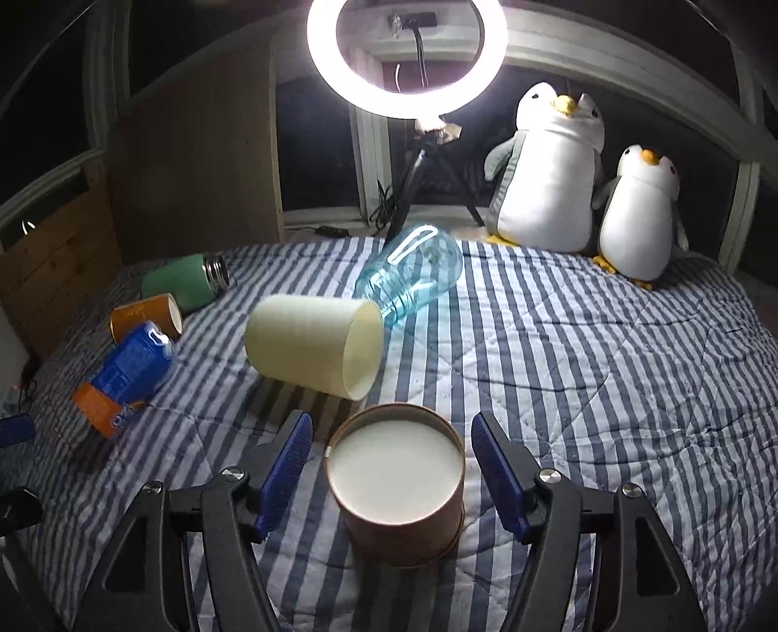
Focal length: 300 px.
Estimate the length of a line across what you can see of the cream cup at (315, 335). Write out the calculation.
True size ≈ 6.9 cm
Opposite edges: (302, 386), (326, 297)
Size in pixels = √((326 - 302)² + (386 - 297)²) = 92 px
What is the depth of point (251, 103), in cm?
34.8
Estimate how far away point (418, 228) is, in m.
0.297
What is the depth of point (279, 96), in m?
0.415
